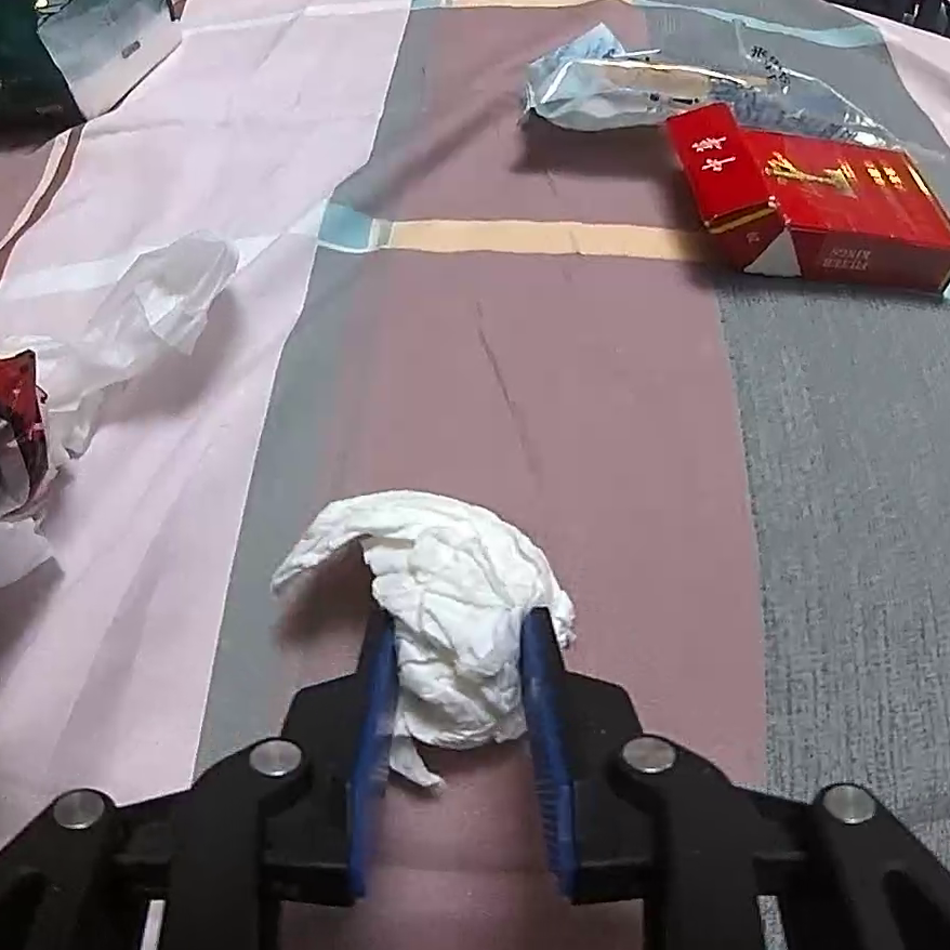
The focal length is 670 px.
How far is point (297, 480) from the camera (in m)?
0.161
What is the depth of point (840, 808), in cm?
6.3
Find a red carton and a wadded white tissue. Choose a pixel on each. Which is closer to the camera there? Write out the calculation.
Red carton: pixel (821, 215), depth ≈ 17.5 cm
Wadded white tissue: pixel (464, 561), depth ≈ 11.9 cm
Depths: 11.9 < 17.5
Answer: wadded white tissue
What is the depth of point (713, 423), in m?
0.165
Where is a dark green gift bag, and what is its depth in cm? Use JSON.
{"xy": [42, 40], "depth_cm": 21.3}
